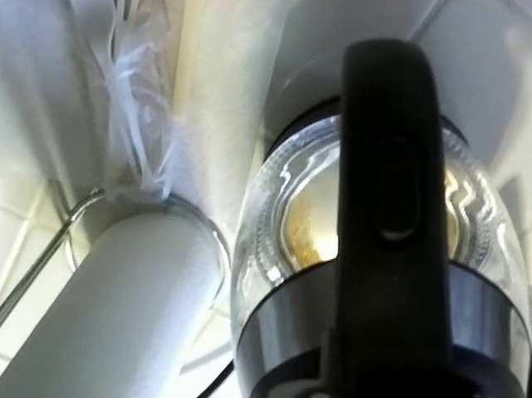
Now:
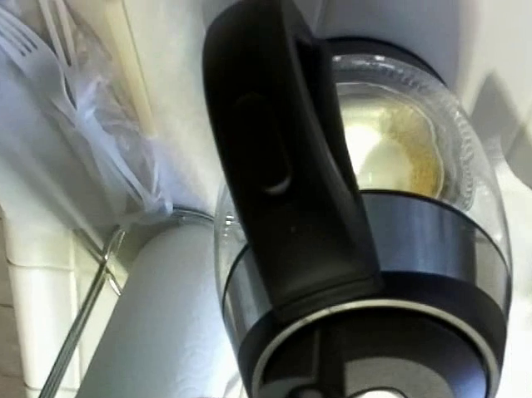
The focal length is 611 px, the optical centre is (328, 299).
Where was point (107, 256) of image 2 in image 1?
[74, 218]
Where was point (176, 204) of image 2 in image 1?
[173, 191]
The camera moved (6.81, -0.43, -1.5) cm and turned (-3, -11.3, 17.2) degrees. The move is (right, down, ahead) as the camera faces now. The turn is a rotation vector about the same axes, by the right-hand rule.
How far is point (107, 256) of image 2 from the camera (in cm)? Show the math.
Same point in image 1: (74, 218)
Lens distortion: small
Without the rotation = (74, 218) rotated by (3, 11.3, -17.2) degrees = (188, 249)
Disparity in x = 188 − 107 = 81 px
Pixels from centre = 188 − 328 = -140 px
Depth = (focal length × move right − pixels from centre × move ahead) ÷ disparity = (611 × 6.81 − (-140) × (-1.5)) ÷ 81 = (4160.91 − 210) ÷ 81 = 3950.91 ÷ 81 = 48.8 cm
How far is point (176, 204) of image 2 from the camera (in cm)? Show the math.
Same point in image 1: (173, 191)
Lens distortion: small
Without the rotation = (173, 191) rotated by (3, 11.3, -17.2) degrees = (265, 194)
Disparity in x = 265 − 176 = 89 px
Pixels from centre = 265 − 328 = -63 px
Depth = (focal length × move right − pixels from centre × move ahead) ÷ disparity = (611 × 6.81 − (-63) × (-1.5)) ÷ 89 = (4160.91 − 94.5) ÷ 89 = 4066.41 ÷ 89 = 45.7 cm
